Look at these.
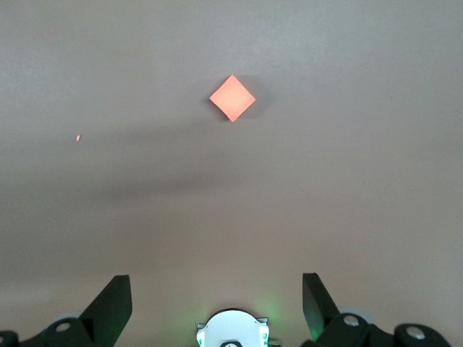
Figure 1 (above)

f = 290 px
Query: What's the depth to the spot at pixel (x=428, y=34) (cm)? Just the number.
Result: 55.0
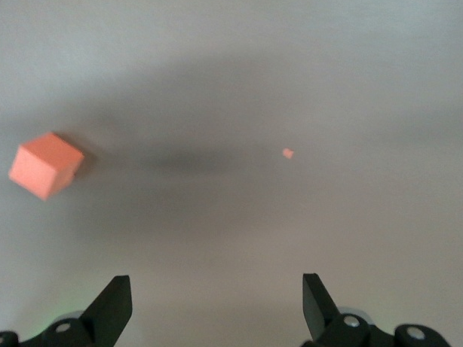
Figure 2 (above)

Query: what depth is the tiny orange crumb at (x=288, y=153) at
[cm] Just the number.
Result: 39.7
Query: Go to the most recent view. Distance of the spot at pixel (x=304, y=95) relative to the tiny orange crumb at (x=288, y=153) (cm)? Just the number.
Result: 8.0
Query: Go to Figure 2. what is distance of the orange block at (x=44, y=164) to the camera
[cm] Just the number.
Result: 38.9
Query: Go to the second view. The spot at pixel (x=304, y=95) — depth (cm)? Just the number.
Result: 36.0
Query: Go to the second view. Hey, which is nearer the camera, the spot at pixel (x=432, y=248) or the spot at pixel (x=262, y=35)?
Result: spot at pixel (x=262, y=35)
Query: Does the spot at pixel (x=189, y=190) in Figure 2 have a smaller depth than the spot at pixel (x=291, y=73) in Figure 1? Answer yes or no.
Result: Yes
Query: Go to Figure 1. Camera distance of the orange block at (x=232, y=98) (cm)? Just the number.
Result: 53.2
